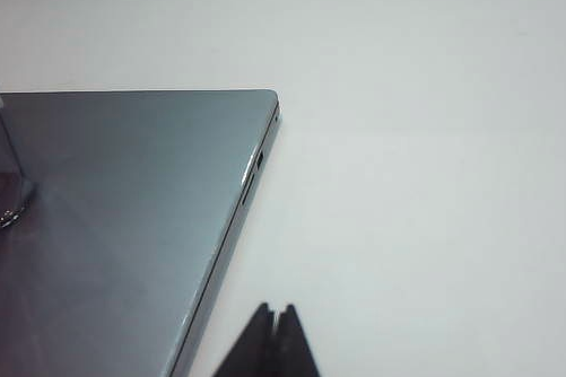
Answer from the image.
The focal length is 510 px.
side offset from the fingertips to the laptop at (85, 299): left 10.2 centimeters
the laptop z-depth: 23.3 centimeters
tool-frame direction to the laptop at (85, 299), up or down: down
